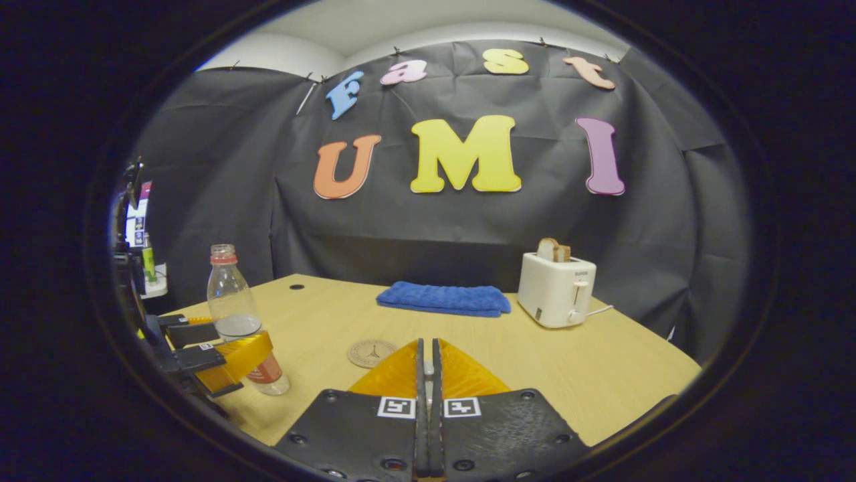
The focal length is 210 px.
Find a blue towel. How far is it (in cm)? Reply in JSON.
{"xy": [473, 302], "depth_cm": 56.5}
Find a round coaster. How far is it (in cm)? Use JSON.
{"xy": [366, 352], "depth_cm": 32.5}
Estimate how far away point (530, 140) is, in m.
0.557
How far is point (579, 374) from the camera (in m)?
0.224
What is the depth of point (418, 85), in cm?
67.5
